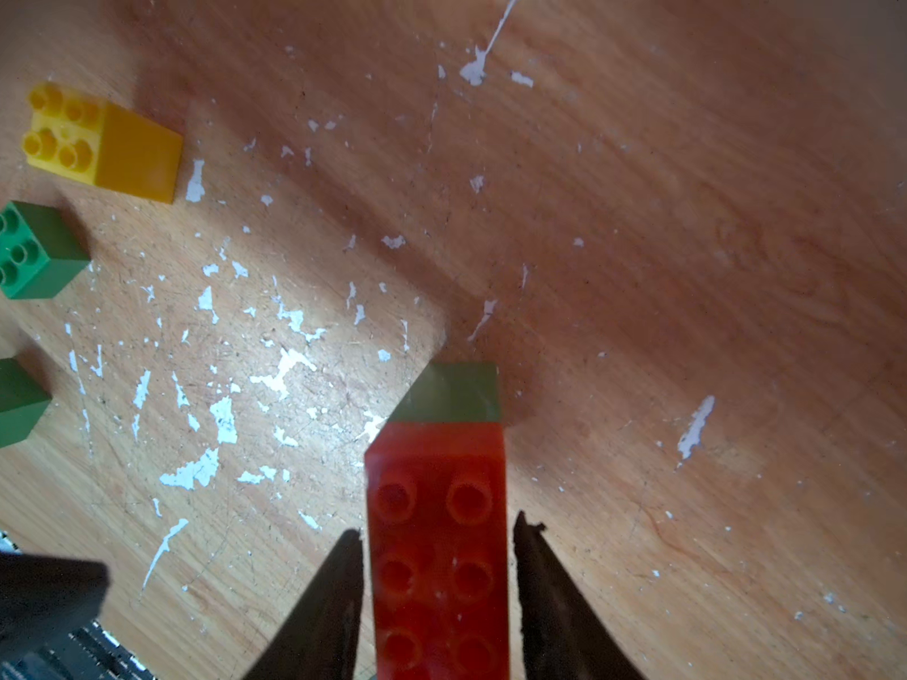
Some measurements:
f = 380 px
Query: What 3D move, in the hand's own frame, puts the fingertips on the yellow cube at (x=89, y=140) in centimeters?
Result: The move is 14.0 cm left, 8.4 cm up and 10.3 cm forward.
Query: What lateral correction lines the TCP up with the green brick at (x=33, y=256) in centimeters?
Result: I'd say 19.2 cm left.
Query: Q: Based on the wrist camera image, which vertical direction must the end effector shift to point directly at the green brick at (x=33, y=256)?
Result: That's a move up.
Query: Is the green brick at (x=33, y=256) still farther away than 30 cm along the line the tool tip is pointing? Return a boolean.
Result: false
